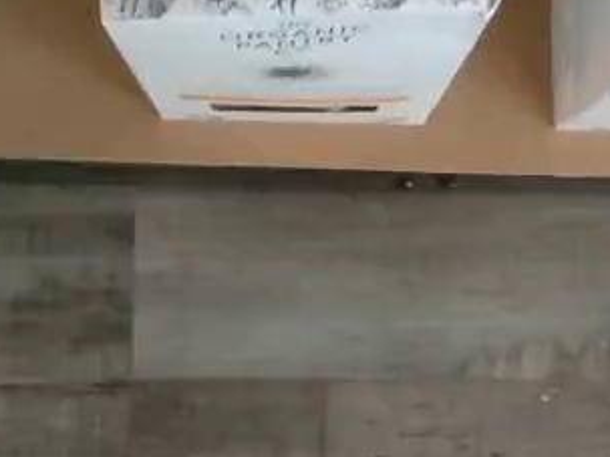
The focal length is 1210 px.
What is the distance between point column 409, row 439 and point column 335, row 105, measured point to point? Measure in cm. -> 19.3 cm.
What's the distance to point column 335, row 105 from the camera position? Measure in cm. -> 49.9 cm.
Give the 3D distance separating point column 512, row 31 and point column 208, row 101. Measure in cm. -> 15.2 cm.
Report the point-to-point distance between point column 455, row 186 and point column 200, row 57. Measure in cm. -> 23.7 cm.
